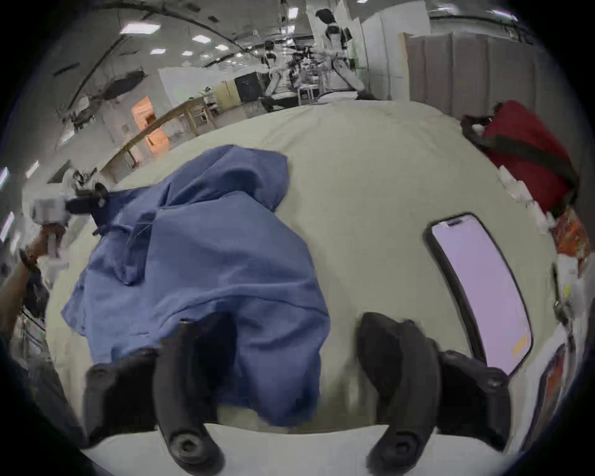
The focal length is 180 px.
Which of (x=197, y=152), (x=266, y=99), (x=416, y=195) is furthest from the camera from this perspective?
(x=266, y=99)

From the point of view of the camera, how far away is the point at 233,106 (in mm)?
5718

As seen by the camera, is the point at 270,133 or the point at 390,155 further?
the point at 270,133

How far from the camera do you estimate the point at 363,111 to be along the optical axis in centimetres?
41.7

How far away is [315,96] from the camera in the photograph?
7.281ft

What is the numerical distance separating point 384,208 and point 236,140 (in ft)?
1.400

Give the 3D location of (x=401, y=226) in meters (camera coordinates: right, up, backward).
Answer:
(0.095, 0.011, -0.143)

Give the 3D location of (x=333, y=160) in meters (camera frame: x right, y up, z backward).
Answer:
(0.051, 0.111, -0.230)

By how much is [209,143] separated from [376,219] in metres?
0.608

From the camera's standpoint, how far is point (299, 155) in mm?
258

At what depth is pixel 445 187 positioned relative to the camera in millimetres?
159

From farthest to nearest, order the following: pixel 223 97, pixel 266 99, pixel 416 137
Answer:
pixel 223 97
pixel 266 99
pixel 416 137

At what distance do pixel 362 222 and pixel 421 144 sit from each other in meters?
0.229

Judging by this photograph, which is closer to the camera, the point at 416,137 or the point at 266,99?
the point at 416,137

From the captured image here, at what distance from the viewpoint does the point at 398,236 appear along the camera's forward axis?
13.8 cm

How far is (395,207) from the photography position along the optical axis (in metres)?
0.157

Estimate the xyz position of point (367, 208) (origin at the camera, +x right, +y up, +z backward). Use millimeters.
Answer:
(69, 29, -163)

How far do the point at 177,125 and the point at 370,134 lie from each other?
7.533 m

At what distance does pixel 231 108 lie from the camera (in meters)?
5.764

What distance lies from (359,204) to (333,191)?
34mm

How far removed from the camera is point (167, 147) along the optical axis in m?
4.464

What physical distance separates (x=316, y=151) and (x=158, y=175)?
0.524 meters
